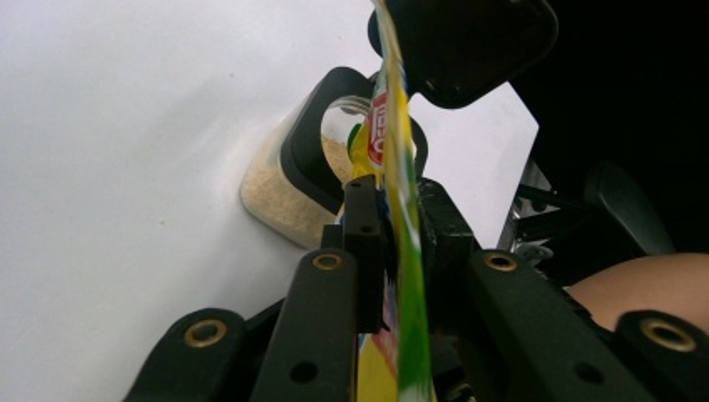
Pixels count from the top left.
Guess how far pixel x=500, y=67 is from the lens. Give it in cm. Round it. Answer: 18 cm
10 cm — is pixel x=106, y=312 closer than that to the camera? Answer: Nope
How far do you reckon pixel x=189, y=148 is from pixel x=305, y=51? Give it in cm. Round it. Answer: 12 cm
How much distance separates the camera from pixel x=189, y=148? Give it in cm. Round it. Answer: 22 cm
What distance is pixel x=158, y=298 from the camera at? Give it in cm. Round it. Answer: 19 cm
